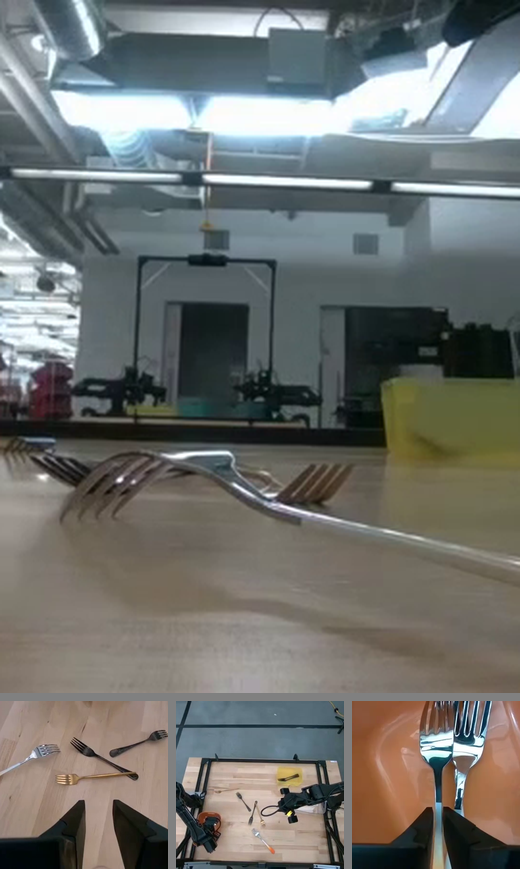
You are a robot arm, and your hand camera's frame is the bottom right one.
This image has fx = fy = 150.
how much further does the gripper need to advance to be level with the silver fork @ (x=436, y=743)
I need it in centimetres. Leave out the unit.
1.9

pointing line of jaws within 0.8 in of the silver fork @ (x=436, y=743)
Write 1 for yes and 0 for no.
0

